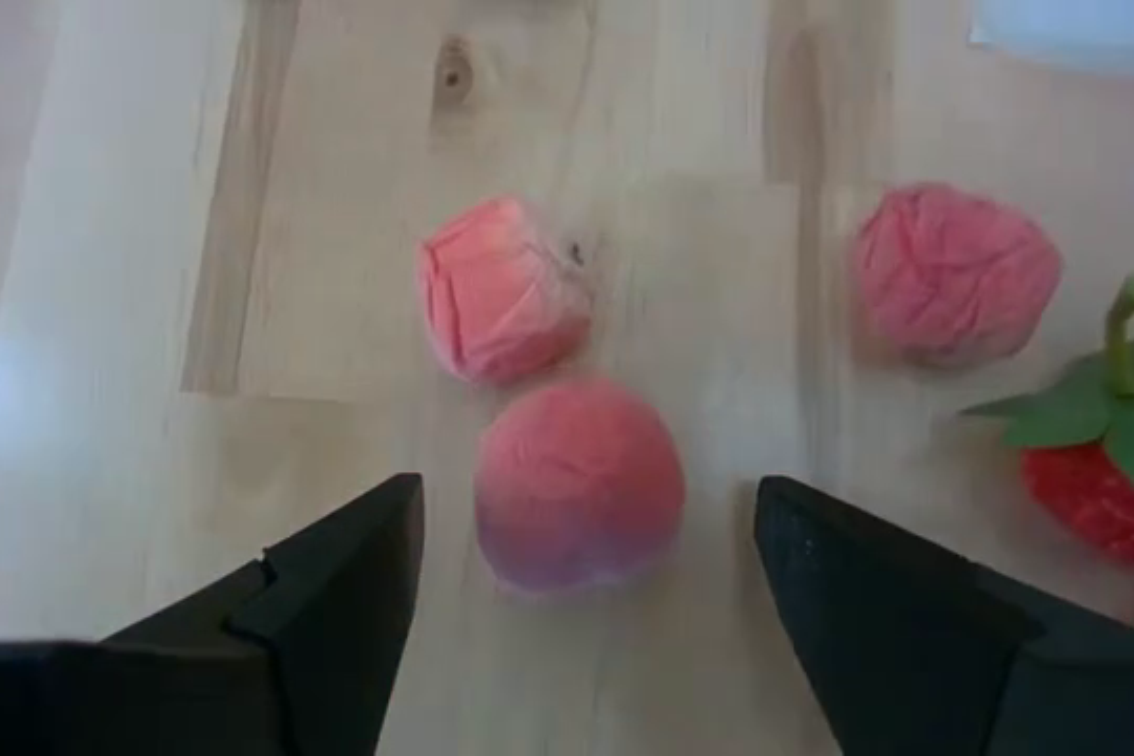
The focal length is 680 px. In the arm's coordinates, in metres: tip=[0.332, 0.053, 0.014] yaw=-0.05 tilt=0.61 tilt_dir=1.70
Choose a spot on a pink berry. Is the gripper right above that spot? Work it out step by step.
Pink berry: at (578, 473)
Going straight down, the gripper lands at: (593, 504)
Gap right in the picture ≈ -0.001 m
Gap up in the picture ≈ 0.003 m
Picture right, in the arm's axes = (cos(yaw), sin(yaw)) = (cos(-0.05), sin(-0.05)) = (0.999, -0.050)
Picture up, in the arm's axes = (-sin(yaw), cos(yaw)) = (0.050, 0.999)
Move = gap right * picture right + gap up * picture up = -0.001 * (0.999, -0.050) + 0.003 * (0.050, 0.999) = (-0.001, 0.003) m
New position = tip + move = (0.332, 0.053) + (-0.001, 0.003) = (0.331, 0.056) m
Distance to move = sqrt((-0.001)^2 + 0.003^2) = 0.003 m
Lined up (within 0.02 m)? 0.003 < 0.02, so yes
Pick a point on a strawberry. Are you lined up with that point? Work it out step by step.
Strawberry: at (1114, 463)
Going straight down, the gripper lands at: (593, 504)
Gap right in the picture ≈ 0.070 m
Gap up in the picture ≈ 0.003 m
Picture right, in the arm's axes = (cos(yaw), sin(yaw)) = (cos(-0.05), sin(-0.05)) = (0.999, -0.050)
Picture up, in the arm's axes = (-sin(yaw), cos(yaw)) = (0.050, 0.999)
Move = gap right * picture right + gap up * picture up = 0.070 * (0.999, -0.050) + 0.003 * (0.050, 0.999) = (0.070, -0.001) m
New position = tip + move = (0.332, 0.053) + (0.070, -0.001) = (0.402, 0.052) m
Distance to move = sqrt(0.070^2 + (-0.001)^2) = 0.070 m
Lined up (within 0.02 m)? 0.070 >= 0.02, so no
